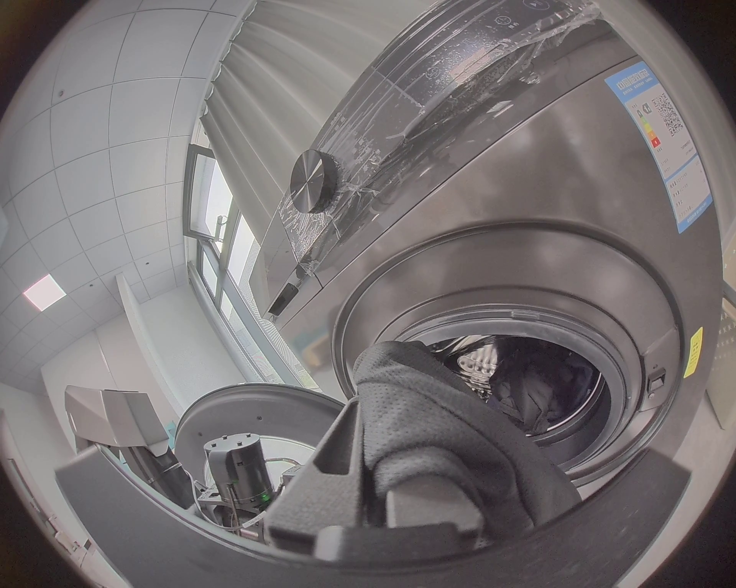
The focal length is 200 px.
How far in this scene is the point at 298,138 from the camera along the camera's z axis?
0.730m

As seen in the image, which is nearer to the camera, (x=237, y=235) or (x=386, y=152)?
(x=386, y=152)

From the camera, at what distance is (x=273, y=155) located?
0.834 metres

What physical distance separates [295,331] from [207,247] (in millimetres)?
3035

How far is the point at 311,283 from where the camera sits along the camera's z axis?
0.778 feet

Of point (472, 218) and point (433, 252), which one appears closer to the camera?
point (472, 218)

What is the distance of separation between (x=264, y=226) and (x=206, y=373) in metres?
3.204

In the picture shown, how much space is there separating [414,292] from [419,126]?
5.23 inches

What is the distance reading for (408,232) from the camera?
0.150 meters

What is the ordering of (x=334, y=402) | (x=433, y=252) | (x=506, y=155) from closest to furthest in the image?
(x=506, y=155) < (x=433, y=252) < (x=334, y=402)

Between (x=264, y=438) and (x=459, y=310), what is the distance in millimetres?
344

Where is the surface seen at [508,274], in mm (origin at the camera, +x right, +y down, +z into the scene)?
(103, -14, 129)

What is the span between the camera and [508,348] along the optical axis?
0.396 m

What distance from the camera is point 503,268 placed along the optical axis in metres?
0.129

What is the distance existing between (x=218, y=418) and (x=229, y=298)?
2.617 metres

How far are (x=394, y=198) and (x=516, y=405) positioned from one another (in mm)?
397

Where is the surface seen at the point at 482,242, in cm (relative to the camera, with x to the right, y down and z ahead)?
(8.0, -3.6, 12.7)

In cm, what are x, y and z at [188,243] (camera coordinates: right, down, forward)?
(-290.3, -79.6, 244.9)

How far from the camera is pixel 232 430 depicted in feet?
0.802

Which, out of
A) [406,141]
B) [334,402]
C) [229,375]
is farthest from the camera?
[229,375]

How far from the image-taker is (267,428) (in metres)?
0.257

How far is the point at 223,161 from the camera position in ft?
3.571
